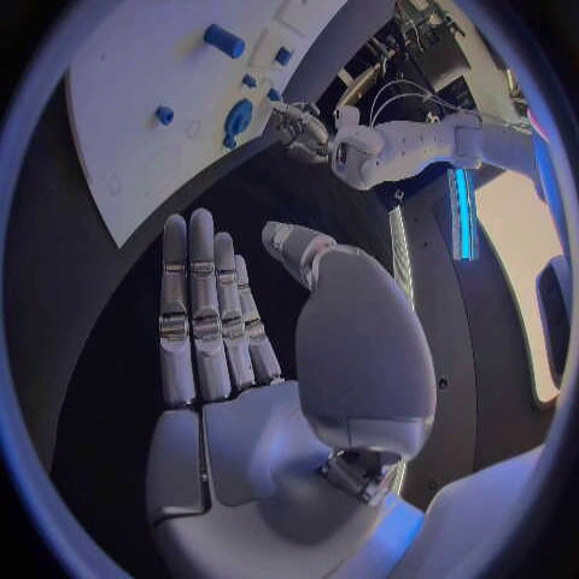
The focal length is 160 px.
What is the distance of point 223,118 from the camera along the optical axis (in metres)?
0.19

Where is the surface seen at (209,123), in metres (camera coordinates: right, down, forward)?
(-0.106, -0.186, 0.169)

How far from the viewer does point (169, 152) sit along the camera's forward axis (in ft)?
0.47

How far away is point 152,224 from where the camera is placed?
22.1 centimetres

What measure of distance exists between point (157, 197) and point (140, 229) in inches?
2.63

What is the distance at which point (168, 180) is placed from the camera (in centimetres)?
17.5

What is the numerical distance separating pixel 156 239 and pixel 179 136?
176mm

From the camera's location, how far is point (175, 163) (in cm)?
16.6

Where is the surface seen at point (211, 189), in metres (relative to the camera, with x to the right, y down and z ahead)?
(-0.181, -0.197, 0.354)

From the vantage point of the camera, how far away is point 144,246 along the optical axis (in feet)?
0.74

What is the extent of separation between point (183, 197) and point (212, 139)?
11.6 centimetres

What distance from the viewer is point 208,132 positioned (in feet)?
0.59

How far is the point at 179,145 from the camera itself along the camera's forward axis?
0.15 metres

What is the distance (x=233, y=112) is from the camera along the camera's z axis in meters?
0.19

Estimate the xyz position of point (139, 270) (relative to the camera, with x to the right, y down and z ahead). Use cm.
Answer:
(-26.6, -2.6, 22.7)
